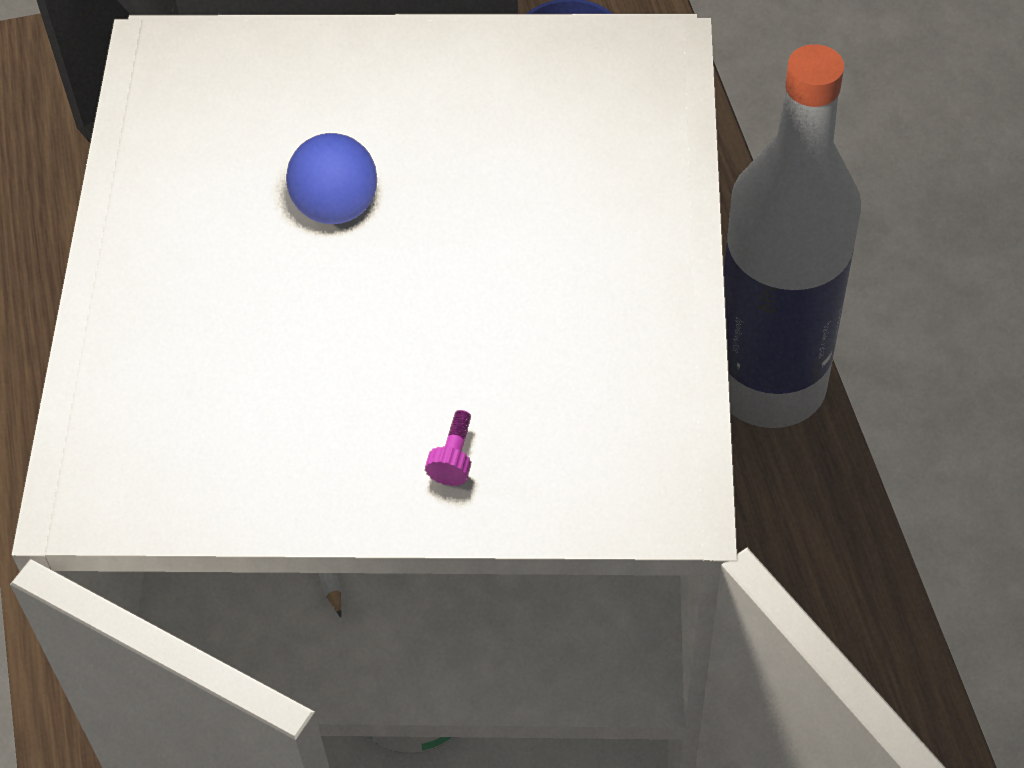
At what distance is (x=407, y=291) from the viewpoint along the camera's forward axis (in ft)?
2.95

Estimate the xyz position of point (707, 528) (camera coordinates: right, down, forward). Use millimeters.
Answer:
(83, 61, 824)

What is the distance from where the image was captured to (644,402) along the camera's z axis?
86.2cm

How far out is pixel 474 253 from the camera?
0.91m

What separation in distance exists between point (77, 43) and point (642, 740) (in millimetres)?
626

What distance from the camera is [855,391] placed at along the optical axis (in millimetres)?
2357

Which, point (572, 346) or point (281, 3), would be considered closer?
point (572, 346)

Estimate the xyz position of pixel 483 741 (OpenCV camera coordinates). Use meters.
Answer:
(-0.017, 0.210, 1.138)

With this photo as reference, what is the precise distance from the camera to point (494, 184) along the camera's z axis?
93.5 cm

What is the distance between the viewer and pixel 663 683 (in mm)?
970

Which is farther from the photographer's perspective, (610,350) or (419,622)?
(419,622)

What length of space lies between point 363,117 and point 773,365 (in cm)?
36.6

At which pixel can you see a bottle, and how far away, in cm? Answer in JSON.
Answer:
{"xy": [790, 253], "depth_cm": 112.0}

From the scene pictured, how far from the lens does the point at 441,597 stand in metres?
1.00

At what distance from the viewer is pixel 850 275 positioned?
8.058 feet

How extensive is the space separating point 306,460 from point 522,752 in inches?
13.81

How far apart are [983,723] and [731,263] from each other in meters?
1.11

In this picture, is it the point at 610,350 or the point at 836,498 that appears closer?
the point at 610,350
